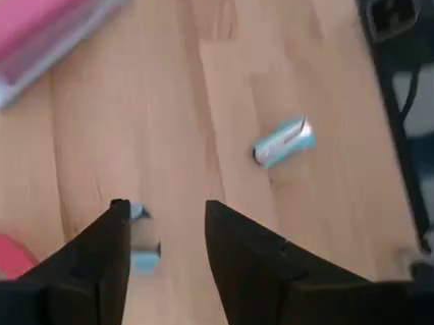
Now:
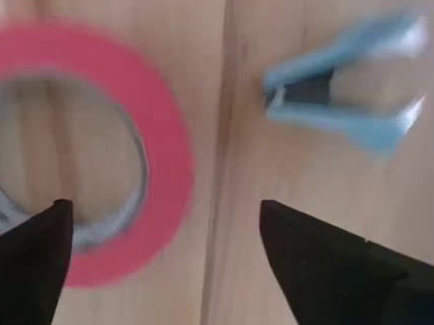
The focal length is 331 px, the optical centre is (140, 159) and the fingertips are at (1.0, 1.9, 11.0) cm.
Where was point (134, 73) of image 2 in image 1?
[10, 251]
